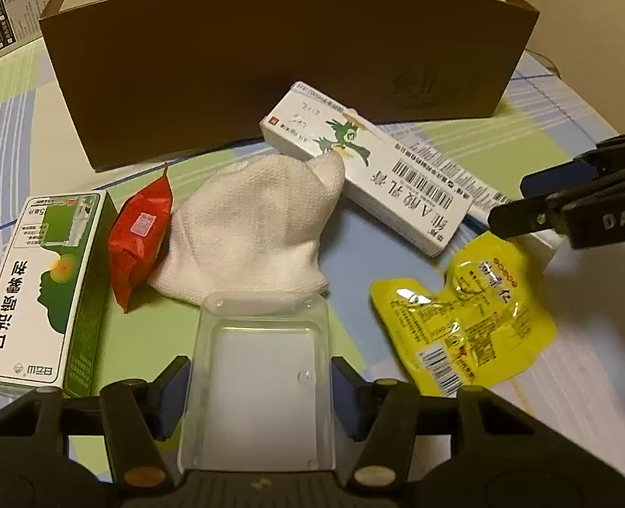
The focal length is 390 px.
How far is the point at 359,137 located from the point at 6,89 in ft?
1.15

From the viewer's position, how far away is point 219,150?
257 millimetres

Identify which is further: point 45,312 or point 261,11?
point 261,11

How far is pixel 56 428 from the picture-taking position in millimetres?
64

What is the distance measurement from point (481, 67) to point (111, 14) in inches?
10.25

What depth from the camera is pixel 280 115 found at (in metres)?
0.22

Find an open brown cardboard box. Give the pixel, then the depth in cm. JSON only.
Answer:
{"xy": [271, 66], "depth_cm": 21.6}

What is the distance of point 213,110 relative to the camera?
228mm

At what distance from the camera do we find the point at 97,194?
0.19 meters

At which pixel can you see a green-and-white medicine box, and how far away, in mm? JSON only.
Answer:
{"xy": [44, 293], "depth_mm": 153}

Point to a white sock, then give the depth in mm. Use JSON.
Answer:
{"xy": [255, 229], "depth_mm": 179}

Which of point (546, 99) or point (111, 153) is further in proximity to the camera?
point (546, 99)

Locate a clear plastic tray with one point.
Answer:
[261, 356]

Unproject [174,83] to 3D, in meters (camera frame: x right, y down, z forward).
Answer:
(-0.077, -0.099, 0.201)

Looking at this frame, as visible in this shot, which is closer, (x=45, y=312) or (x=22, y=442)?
(x=22, y=442)

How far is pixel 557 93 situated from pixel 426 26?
0.29 meters

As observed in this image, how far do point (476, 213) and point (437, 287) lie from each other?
5.7cm

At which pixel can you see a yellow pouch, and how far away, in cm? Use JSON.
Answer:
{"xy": [466, 314], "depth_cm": 19.0}

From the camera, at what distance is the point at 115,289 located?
6.88 inches

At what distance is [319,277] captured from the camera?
19.1 cm

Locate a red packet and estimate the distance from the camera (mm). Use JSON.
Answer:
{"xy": [139, 240], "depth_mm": 167}

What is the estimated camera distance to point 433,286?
21.7 cm

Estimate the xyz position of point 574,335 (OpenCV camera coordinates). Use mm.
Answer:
(172, 50, 209)
